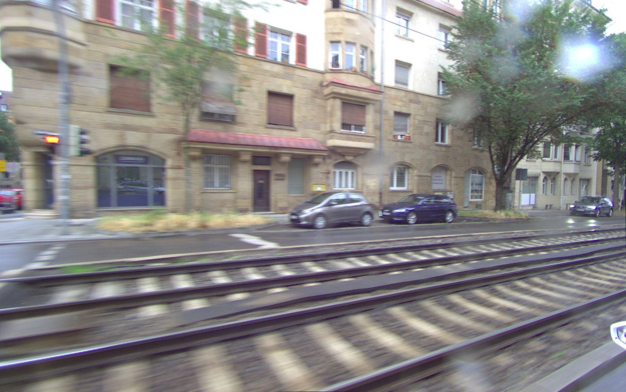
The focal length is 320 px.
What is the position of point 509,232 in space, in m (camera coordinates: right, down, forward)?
(7.68, 1.28, 12.68)

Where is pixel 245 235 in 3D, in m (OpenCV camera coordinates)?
(-2.22, 1.13, 10.24)

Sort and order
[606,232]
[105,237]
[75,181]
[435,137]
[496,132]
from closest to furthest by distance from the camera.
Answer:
[105,237], [75,181], [606,232], [496,132], [435,137]

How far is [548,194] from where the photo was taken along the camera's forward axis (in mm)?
31887

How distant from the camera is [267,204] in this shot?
56.5 ft

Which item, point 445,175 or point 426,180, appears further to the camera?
point 445,175

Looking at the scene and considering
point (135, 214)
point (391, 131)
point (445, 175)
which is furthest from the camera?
point (445, 175)

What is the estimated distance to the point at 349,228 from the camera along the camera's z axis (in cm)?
1276

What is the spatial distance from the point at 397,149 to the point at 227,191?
11.5 meters

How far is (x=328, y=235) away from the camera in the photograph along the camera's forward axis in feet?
34.7

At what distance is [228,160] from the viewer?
16096mm

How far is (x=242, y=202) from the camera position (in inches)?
633

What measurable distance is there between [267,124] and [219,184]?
3834 mm

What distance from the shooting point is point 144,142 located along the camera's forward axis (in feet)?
45.5

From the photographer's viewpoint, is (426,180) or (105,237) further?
(426,180)

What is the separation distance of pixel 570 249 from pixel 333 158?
12.0 meters

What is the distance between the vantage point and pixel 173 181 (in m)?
14.4

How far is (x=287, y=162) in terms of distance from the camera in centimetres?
1741

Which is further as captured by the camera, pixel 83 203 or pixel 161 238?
pixel 83 203

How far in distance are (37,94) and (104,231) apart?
21.3 feet

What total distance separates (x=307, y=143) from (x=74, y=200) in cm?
1061

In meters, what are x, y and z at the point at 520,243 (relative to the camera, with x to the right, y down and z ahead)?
(7.07, 1.48, 11.06)

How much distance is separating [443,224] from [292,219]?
7.17 m
